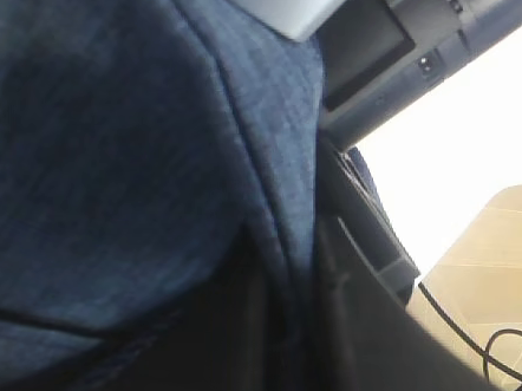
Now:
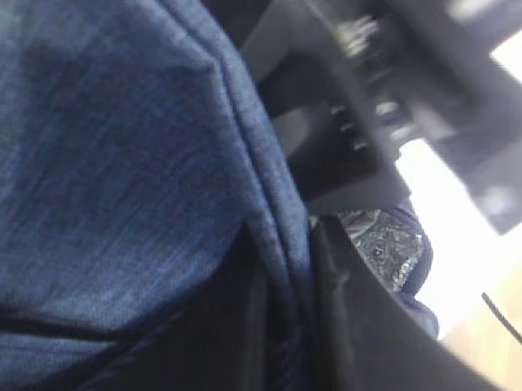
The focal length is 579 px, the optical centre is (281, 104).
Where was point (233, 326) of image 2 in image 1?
on the gripper
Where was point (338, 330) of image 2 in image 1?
on the gripper
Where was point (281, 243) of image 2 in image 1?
moved
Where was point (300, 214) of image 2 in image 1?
moved
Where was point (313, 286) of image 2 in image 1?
on the gripper
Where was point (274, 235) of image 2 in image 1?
moved
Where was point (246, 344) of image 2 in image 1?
on the gripper
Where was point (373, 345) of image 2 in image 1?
on the gripper
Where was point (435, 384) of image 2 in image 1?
on the gripper
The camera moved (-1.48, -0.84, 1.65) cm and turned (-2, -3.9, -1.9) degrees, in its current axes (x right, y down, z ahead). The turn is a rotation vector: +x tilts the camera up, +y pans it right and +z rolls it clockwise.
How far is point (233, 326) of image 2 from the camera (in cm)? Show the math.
In image 1: it moves with the camera, so can't triangulate
Depth by eye: about 7.8 cm
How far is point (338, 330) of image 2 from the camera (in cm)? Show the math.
In image 1: it moves with the camera, so can't triangulate
Depth by eye: about 7.8 cm
